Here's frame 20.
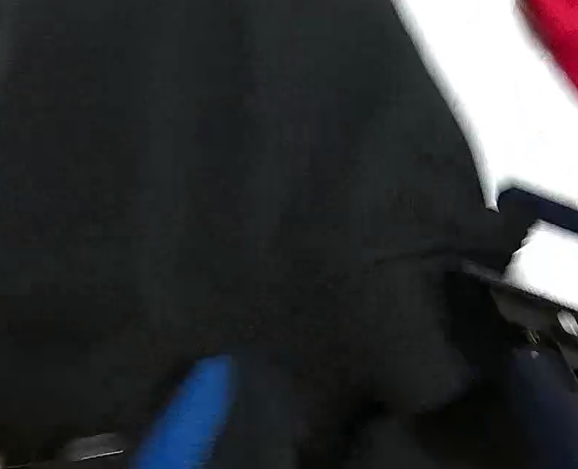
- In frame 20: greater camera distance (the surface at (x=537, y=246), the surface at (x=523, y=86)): surface at (x=523, y=86)
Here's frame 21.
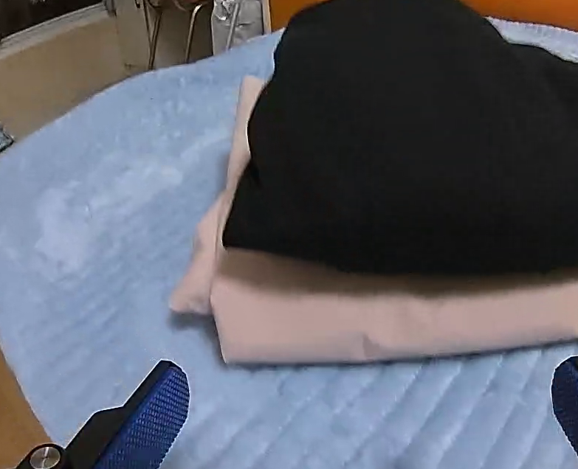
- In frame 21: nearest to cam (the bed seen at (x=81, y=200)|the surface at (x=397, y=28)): surface at (x=397, y=28)
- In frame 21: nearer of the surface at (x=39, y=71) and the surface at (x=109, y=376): surface at (x=109, y=376)
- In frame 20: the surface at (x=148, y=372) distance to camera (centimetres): 12.9
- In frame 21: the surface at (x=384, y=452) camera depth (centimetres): 18.2
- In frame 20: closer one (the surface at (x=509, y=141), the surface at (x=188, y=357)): surface at (x=188, y=357)
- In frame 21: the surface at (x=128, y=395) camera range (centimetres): 21.6
